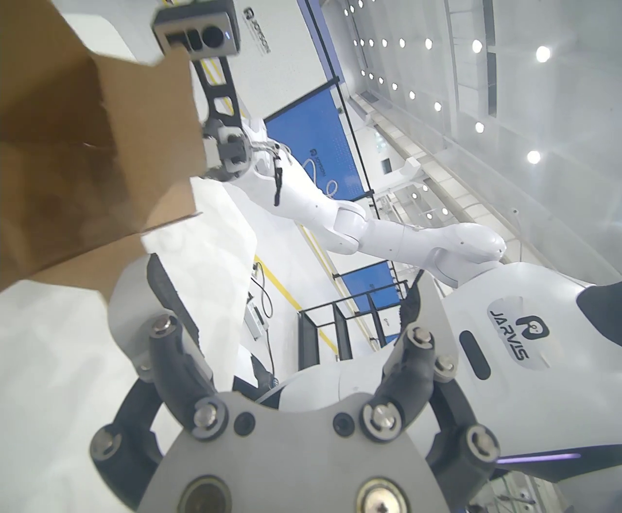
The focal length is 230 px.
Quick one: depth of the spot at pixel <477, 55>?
330.2 centimeters.
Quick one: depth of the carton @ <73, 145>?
9.5 centimeters.
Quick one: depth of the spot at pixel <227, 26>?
17.1 centimeters.
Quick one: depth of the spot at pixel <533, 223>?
367.6 centimeters.
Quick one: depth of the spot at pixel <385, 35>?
488.4 centimeters.
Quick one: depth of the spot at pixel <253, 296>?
170.4 centimeters.
